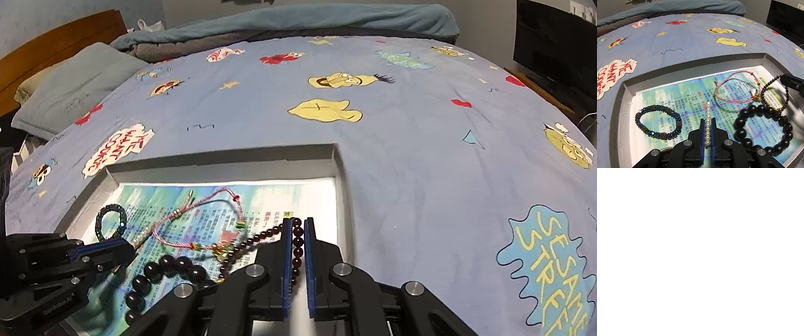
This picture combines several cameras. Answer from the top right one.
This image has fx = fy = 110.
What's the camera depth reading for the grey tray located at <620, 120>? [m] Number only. 0.108
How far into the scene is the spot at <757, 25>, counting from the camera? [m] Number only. 0.651
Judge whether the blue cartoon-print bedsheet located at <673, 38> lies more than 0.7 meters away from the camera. No
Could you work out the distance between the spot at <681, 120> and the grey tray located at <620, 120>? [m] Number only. 0.088
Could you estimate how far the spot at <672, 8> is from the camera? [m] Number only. 0.762
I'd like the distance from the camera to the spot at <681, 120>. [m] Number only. 0.128
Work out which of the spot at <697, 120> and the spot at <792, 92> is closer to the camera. spot at <697, 120>
